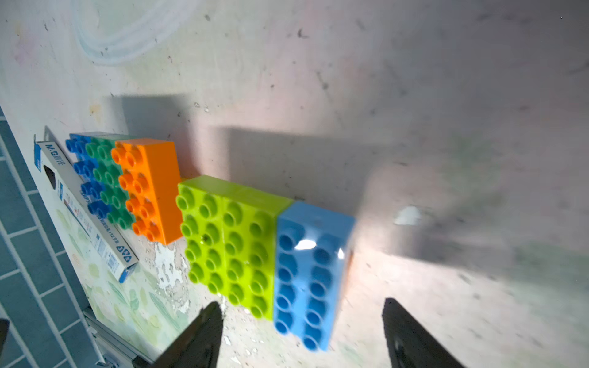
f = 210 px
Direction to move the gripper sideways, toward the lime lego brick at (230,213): left.
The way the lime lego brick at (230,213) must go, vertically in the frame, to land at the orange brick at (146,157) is up.
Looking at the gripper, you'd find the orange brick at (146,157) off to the left in this shot.
